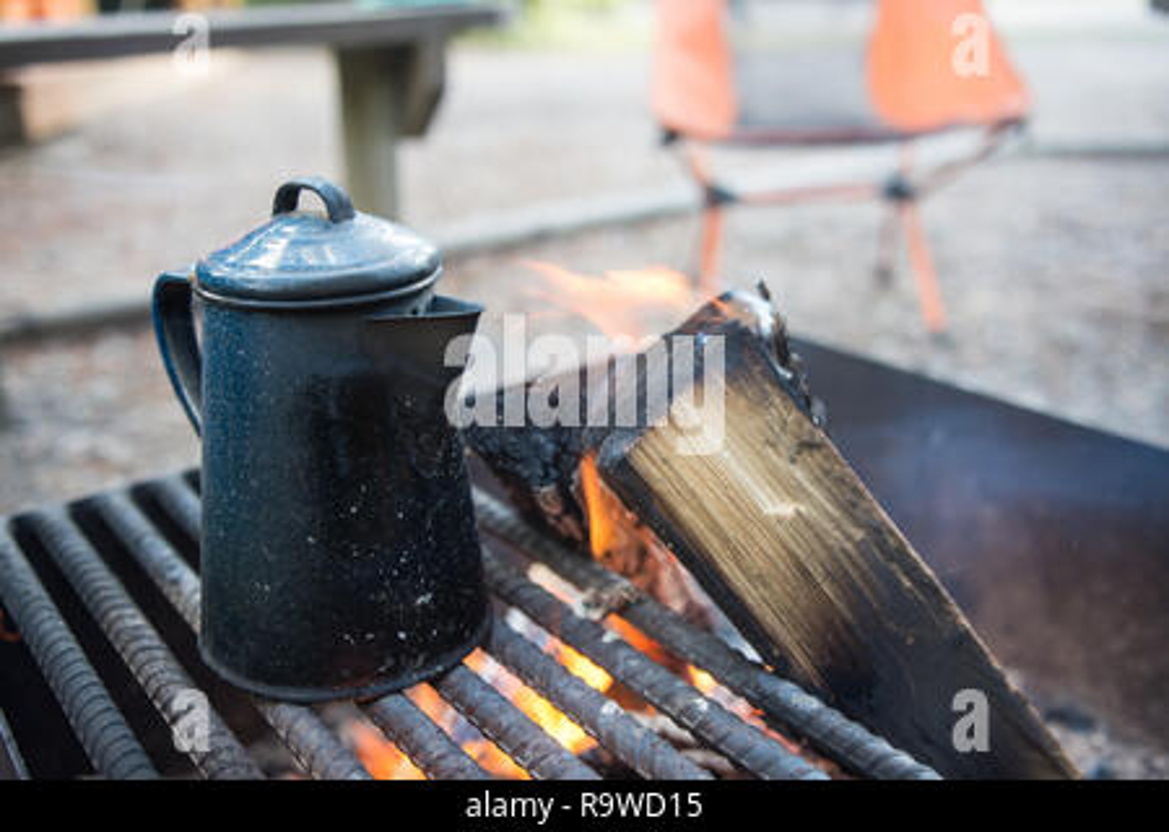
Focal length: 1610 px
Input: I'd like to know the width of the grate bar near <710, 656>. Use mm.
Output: My estimate is 14 mm.
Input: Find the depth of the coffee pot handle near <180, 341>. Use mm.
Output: Maybe 708 mm.
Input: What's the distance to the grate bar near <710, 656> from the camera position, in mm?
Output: Depth: 711 mm.
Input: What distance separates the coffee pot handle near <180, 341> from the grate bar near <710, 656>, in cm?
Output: roughly 27.2 cm
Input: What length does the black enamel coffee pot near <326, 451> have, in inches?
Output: 8.4 in or so.
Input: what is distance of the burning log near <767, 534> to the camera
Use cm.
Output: 69.0 cm or so.
